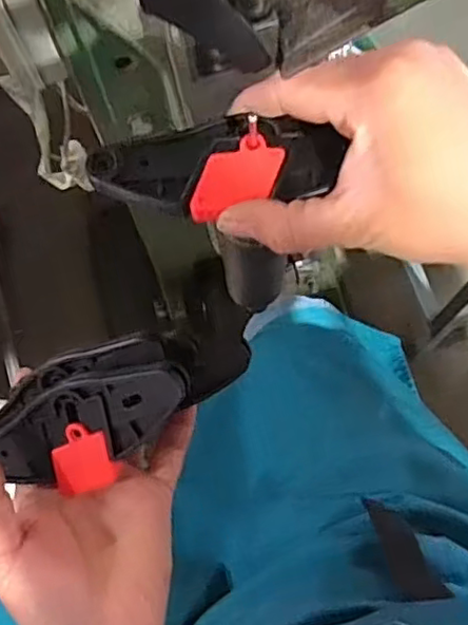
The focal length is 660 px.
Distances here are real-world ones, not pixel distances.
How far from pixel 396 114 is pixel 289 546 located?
394 millimetres

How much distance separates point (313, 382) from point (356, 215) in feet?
1.215

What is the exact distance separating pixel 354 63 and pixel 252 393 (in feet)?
1.493

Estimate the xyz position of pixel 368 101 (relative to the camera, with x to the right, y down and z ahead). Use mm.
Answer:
(49, -76, 252)

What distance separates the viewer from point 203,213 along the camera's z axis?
28.4 centimetres

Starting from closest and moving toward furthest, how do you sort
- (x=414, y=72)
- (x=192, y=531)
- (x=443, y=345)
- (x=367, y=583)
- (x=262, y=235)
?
(x=414, y=72)
(x=262, y=235)
(x=367, y=583)
(x=192, y=531)
(x=443, y=345)

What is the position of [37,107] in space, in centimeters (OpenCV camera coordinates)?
(-21.6, -22.3, 72.9)

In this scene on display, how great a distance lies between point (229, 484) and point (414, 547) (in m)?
0.241

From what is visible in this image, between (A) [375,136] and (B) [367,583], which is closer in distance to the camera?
(A) [375,136]

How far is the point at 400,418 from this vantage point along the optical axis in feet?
1.927

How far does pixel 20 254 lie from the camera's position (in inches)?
56.58

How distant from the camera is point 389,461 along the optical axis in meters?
0.547

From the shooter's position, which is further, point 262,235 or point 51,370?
point 51,370

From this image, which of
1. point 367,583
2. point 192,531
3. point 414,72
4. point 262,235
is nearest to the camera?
point 414,72

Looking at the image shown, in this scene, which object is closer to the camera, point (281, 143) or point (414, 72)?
point (414, 72)

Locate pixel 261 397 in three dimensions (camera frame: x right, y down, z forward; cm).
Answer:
(2.7, 8.6, 66.4)

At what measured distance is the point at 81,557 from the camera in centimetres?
30.6

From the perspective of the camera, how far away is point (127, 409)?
0.968 ft

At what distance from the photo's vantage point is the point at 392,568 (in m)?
0.441

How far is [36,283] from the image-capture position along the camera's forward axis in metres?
1.456

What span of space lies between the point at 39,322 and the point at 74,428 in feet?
4.024

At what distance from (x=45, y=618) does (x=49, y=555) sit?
0.027 metres

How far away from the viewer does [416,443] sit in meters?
0.565
